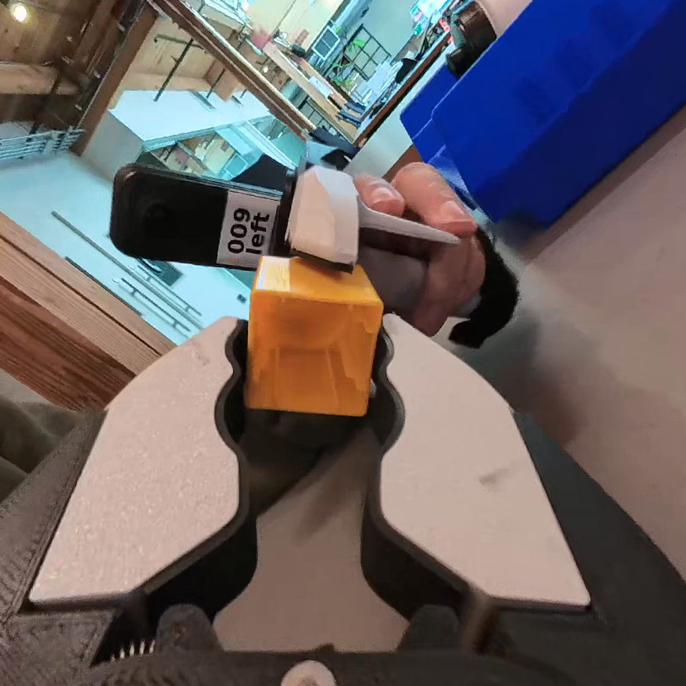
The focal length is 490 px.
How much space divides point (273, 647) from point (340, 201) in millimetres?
217

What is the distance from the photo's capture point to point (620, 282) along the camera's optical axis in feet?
0.738

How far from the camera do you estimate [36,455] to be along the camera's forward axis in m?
0.392

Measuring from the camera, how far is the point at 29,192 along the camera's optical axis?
4.209 metres

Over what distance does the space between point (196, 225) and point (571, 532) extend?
0.222 m

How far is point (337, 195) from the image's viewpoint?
0.143m

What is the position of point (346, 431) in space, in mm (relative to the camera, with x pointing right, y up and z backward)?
(1, -62, -340)

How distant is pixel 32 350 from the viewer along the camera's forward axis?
84.1cm

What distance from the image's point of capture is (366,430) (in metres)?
0.320

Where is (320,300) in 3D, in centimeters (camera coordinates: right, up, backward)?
(-0.6, 1.0, -11.5)

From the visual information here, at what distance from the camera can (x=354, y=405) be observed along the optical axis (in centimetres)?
12.1

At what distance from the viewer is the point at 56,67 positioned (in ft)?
15.509

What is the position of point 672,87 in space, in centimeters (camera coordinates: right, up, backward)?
(17.4, 13.6, -27.8)

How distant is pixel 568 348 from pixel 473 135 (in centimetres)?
13.4

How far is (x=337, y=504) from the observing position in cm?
28.3
